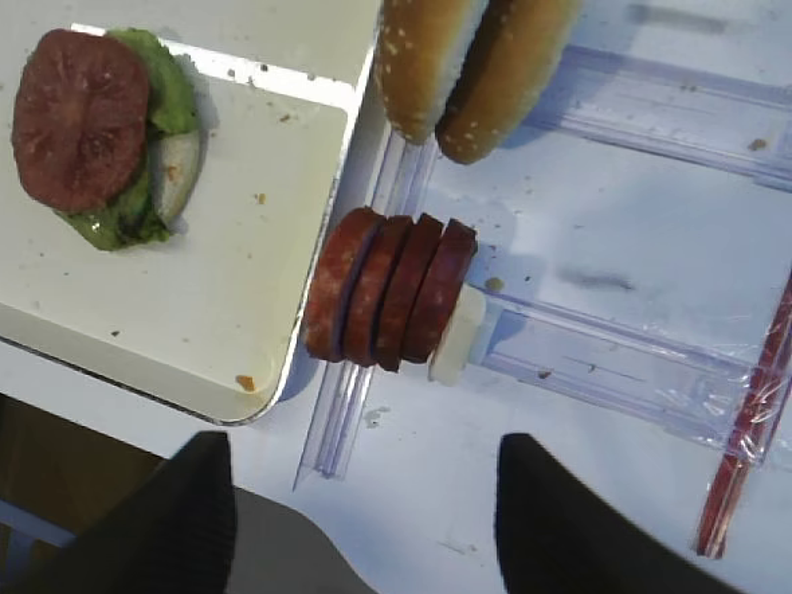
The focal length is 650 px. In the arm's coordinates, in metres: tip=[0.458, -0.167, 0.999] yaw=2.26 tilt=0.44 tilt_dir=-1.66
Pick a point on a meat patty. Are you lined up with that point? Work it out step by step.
Meat patty: pixel (81, 108)
Going straight down, the gripper lands at: (493, 346)
Error right in the image ≈ -0.183 m
Error up in the image ≈ 0.107 m
Image right, in the arm's axes = (cos(yaw), sin(yaw)) = (cos(2.26), sin(2.26)) = (-0.636, 0.772)
Image up, in the arm's axes = (-sin(yaw), cos(yaw)) = (-0.772, -0.636)
Move = error right × image right + error up × image up = -0.183 × (-0.636, 0.772) + 0.107 × (-0.772, -0.636) = (0.034, -0.209) m
Goal = tip + move = (0.458, -0.167) + (0.034, -0.209) = (0.492, -0.376) m
Distance to move = √(0.034² + (-0.209)²) = 0.212 m
Lined up (within 0.02 m)? 0.212 ≥ 0.02, so no
